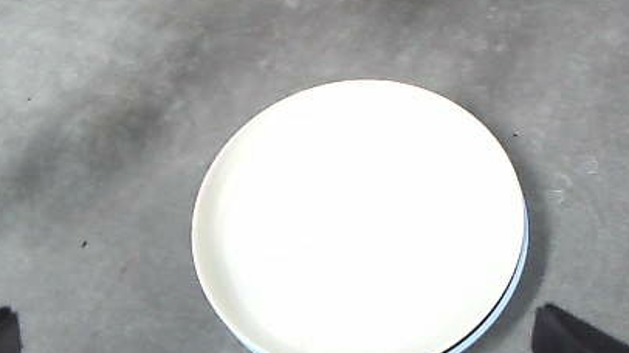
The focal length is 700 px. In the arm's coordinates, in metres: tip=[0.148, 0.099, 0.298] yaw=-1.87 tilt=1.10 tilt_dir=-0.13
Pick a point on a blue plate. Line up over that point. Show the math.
Blue plate: at (473, 339)
Where the gripper would land: below the picture
Error right in the picture ≈ 0.030 m
Error up in the picture ≈ 0.115 m
Picture right, in the arm's axes = (cos(yaw), sin(yaw)) = (cos(-1.87), sin(-1.87)) = (-0.295, -0.956)
Picture up, in the arm's axes = (-sin(yaw), cos(yaw)) = (0.956, -0.295)
Move = error right * picture right + error up * picture up = 0.030 * (-0.295, -0.956) + 0.115 * (0.956, -0.295) = (0.101, -0.063) m
Goal = tip + move = (0.148, 0.099) + (0.101, -0.063) = (0.249, 0.036) m
Length of the move = sqrt(0.101^2 + (-0.063)^2) = 0.119 m
Lined up already (within 0.02 m)? 0.119 >= 0.02, so no
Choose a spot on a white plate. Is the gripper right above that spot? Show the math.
White plate: at (357, 226)
Where the gripper would land: below the picture
Error right in the picture ≈ -0.029 m
Error up in the picture ≈ 0.202 m
Picture right, in the arm's axes = (cos(yaw), sin(yaw)) = (cos(-1.87), sin(-1.87)) = (-0.295, -0.956)
Picture up, in the arm's axes = (-sin(yaw), cos(yaw)) = (0.956, -0.295)
Move = error right * picture right + error up * picture up = -0.029 * (-0.295, -0.956) + 0.202 * (0.956, -0.295) = (0.202, -0.032) m
Goal = tip + move = (0.148, 0.099) + (0.202, -0.032) = (0.350, 0.067) m
Length of the move = sqrt(0.202^2 + (-0.032)^2) = 0.205 m
Lined up (within 0.02 m)? 0.205 >= 0.02, so no
